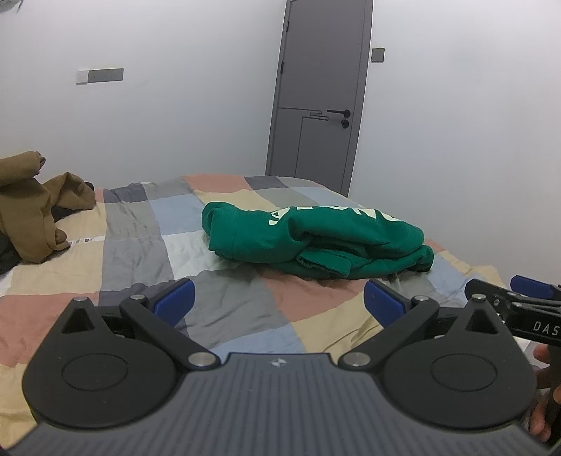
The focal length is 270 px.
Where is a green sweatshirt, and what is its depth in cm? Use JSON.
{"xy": [316, 242], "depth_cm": 53.6}
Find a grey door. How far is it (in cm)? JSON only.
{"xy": [316, 95], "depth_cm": 170.7}
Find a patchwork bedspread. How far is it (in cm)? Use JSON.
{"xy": [133, 253], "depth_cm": 52.0}
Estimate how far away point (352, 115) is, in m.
1.482
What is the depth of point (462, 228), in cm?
103.1
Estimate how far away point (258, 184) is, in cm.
105.8
